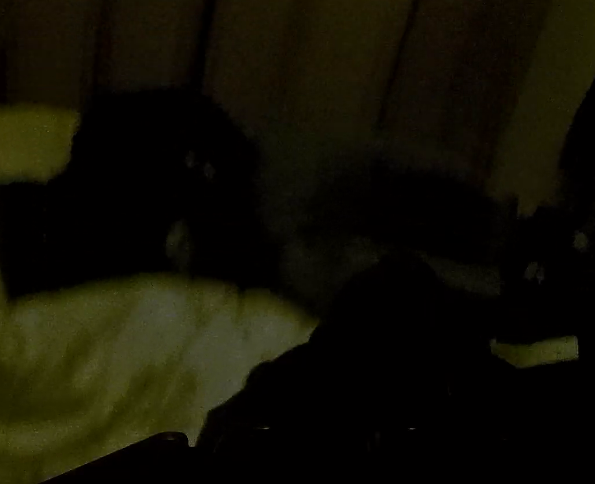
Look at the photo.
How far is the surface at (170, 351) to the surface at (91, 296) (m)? 0.097 m.
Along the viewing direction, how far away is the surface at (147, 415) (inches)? 14.6 in.
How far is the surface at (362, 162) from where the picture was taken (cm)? 57.2 cm.
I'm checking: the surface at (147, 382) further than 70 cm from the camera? No.
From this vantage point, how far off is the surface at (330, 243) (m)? 0.537 m.
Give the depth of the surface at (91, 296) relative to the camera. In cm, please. 38.3 cm.
